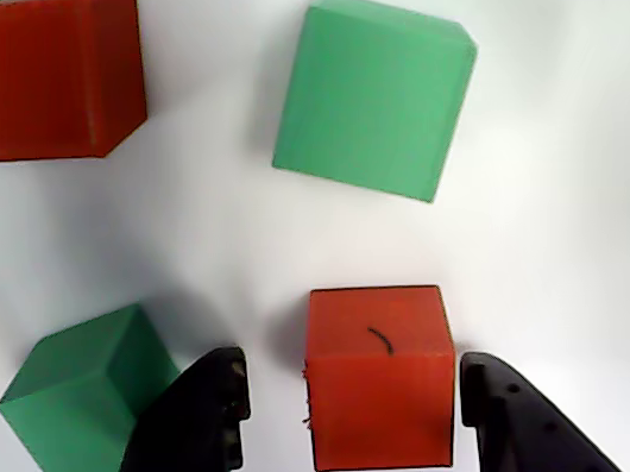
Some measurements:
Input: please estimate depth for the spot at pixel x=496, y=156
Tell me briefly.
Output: 9.2 cm, roughly.
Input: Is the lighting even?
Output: No, the surface is bright in places, with soft grey shadows around the blocks.
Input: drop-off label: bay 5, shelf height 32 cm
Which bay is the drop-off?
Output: The drop-off is bay 5.
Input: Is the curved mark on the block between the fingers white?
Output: No, the curved mark on that block is dark.
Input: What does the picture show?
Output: Red and green cubes sit on a whitish surface, with one red cube between two black gripper fingers.
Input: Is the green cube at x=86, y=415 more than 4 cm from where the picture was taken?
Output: Yep.
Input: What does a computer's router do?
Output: A router passes data between networks, such as a home network and the internet.
